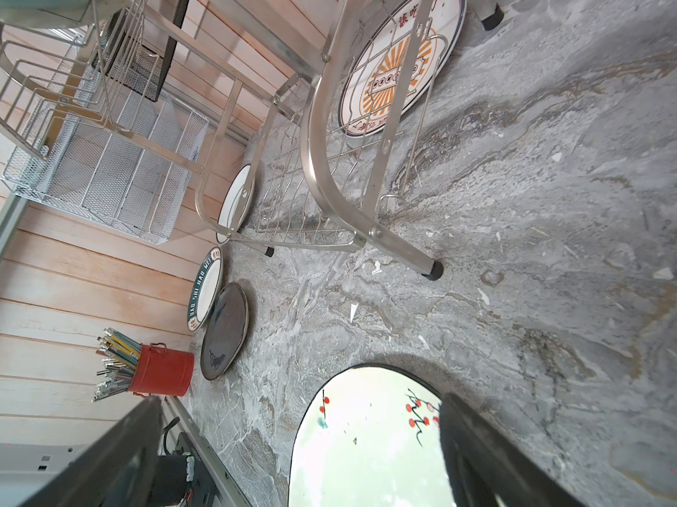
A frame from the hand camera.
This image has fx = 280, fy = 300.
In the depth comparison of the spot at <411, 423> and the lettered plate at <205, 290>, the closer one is the spot at <411, 423>.
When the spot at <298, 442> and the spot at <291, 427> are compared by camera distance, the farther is the spot at <291, 427>.
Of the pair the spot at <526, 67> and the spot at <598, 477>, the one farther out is the spot at <526, 67>.
